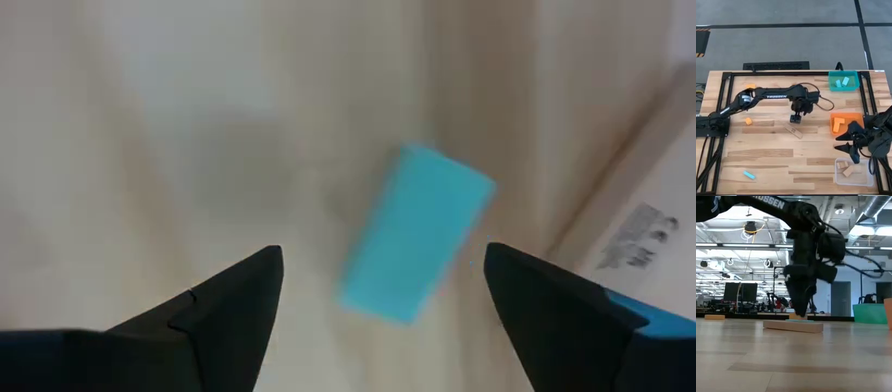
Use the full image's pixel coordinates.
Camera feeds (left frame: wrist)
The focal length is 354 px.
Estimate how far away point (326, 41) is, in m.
0.115
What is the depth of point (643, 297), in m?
0.150
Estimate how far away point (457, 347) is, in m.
0.163
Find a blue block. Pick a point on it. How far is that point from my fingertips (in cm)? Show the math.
Where the fingertips would meet: at (384, 261), depth: about 11.0 cm
Blue block: at (413, 235), depth: about 12.4 cm
Ahead = object depth - fingertip depth = 12.4 - 11.0 = 1.4 cm
Right of the fingertips: about 1.2 cm
Down from the fingertips: about -0.6 cm
Total distance = sqrt(ahead^2 + right^2 + down^2) = sqrt(1.4^2 + 1.2^2 + (-0.6)^2) = 1.9 cm
